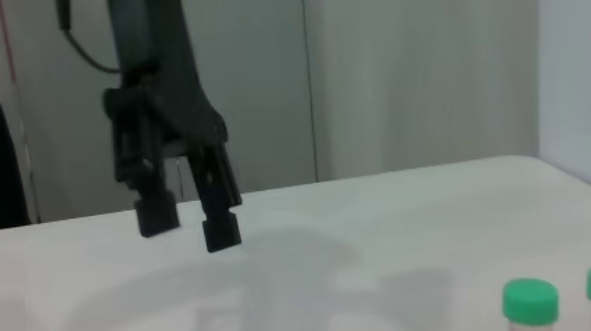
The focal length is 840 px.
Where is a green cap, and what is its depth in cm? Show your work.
Pixel: (530, 298)
Edge pixels: (502, 302), (558, 302)
Apparent size = 558 - 502 = 56 px
Physical size ≈ 2.2 cm
Distance from the camera = focal length × physical size / apparent size = 840 × 2.2 / 56 = 33.0 cm
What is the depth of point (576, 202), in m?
0.80
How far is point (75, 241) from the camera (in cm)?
74.6
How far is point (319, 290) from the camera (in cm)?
63.9
